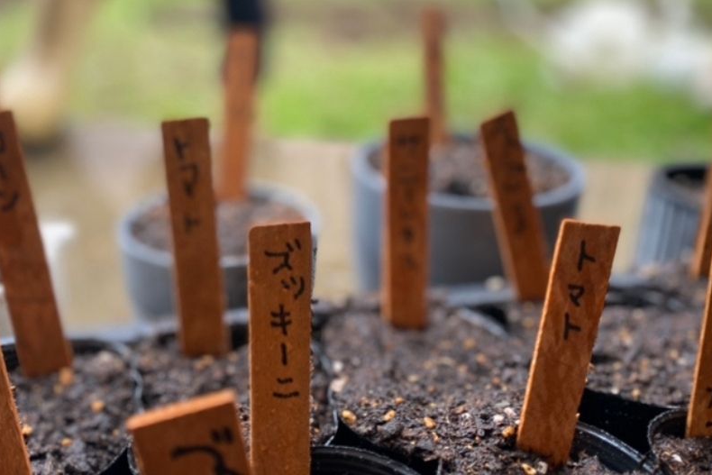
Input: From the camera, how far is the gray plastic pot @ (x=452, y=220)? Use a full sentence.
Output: The gray plastic pot @ (x=452, y=220) sits 25.1 inches from the camera.
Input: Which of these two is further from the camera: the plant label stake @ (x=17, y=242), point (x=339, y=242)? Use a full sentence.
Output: Depth comparison of the plant label stake @ (x=17, y=242) and point (x=339, y=242): the farther is point (x=339, y=242).
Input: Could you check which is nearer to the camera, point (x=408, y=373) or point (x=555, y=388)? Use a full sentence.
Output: In this photo, of point (x=408, y=373) and point (x=555, y=388), the one closer to the camera is point (x=555, y=388).
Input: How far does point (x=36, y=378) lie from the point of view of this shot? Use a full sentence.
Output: The depth at point (x=36, y=378) is 19.6 inches.
